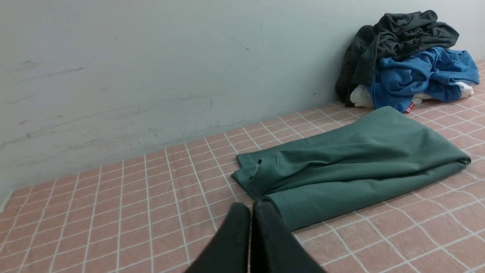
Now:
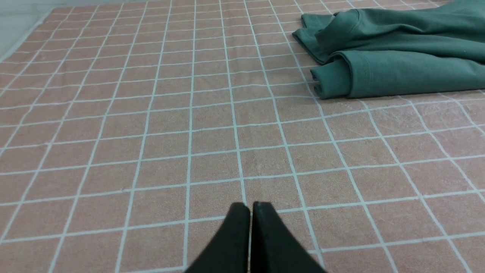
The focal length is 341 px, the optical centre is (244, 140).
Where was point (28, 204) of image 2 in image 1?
out of view
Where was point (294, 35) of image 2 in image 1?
[232, 176]
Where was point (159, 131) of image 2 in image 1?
out of view
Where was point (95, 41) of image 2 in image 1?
[57, 220]
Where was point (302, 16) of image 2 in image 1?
[237, 157]
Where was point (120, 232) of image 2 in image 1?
out of view
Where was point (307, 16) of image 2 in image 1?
[241, 156]
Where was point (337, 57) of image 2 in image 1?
[267, 199]
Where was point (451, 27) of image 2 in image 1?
[348, 155]
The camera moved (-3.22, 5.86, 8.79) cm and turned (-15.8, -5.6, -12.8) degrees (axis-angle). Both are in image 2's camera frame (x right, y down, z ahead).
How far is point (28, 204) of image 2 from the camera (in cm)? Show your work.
Match in image 1: out of view, so can't triangulate
Depth by eye ≈ 29.2 cm
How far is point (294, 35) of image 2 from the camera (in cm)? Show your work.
Match in image 1: (232, 176)
Lens distortion: small
Corrected for the turn = (232, 176) rotated by (15.8, 5.6, 12.8) degrees = (268, 82)
Parallax in y = 82 - 35 = 47 px
Pixels from centre = 82 - 140 = -58 px
Depth = (focal length × move down - pixels from centre × move ahead) / parallax = (341 × 5.86 - (-58) × 8.79) / 47 = (1998.26 - (-509.82)) / 47 = 2508.08 / 47 = 53.4 cm
